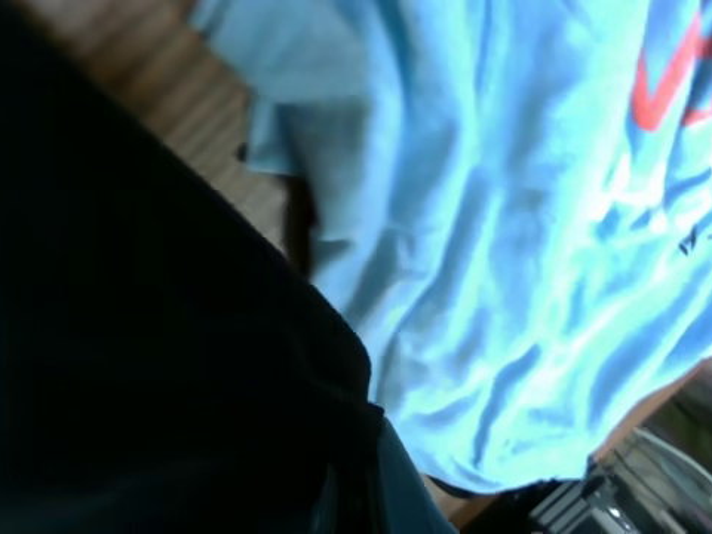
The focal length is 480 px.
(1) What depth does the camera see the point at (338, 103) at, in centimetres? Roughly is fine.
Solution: Close to 12 cm.
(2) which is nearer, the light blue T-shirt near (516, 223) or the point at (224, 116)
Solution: That's the point at (224, 116).
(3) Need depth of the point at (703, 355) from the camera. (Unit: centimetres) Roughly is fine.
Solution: It's roughly 25 cm from the lens.
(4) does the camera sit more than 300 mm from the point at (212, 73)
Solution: no
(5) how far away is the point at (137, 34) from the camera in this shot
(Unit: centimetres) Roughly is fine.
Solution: It's 12 cm away.
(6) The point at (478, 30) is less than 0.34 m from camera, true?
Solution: yes
